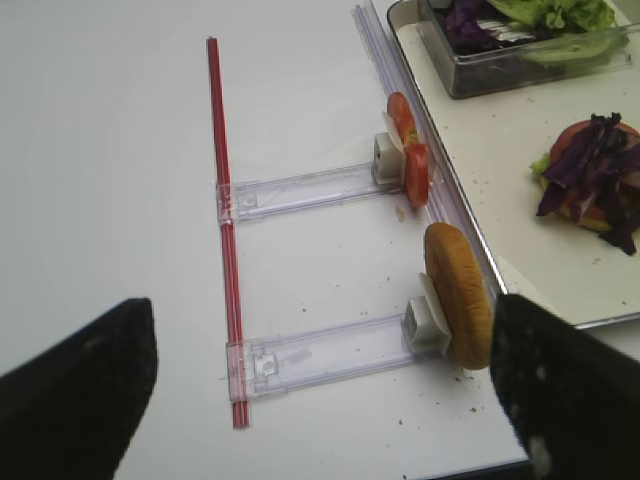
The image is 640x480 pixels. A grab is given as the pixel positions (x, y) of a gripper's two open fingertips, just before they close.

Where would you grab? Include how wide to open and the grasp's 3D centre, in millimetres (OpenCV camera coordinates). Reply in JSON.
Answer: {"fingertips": [[358, 159], [433, 140]], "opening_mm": 62, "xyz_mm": [59, -52, 385]}

